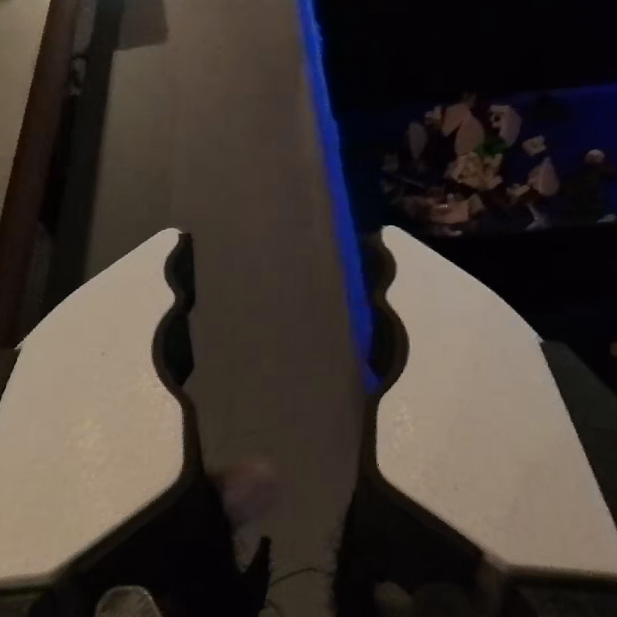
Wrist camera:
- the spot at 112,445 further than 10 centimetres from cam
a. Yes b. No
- b. No
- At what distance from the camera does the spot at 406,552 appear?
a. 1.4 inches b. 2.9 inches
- b. 2.9 inches
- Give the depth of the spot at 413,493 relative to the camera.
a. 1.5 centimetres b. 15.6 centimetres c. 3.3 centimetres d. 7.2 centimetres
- d. 7.2 centimetres
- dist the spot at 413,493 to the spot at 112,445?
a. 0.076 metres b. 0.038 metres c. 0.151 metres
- b. 0.038 metres
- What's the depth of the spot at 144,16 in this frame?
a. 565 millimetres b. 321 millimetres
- b. 321 millimetres
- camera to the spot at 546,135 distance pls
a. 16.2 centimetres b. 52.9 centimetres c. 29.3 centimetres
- c. 29.3 centimetres
